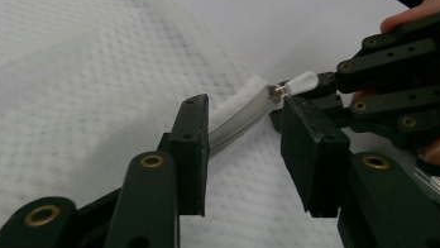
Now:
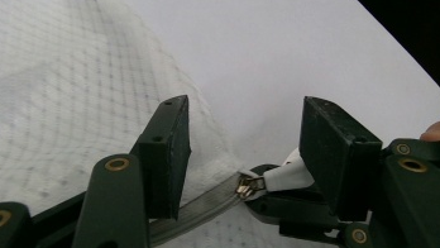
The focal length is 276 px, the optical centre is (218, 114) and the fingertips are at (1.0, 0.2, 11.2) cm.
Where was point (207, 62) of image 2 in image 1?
[226, 19]
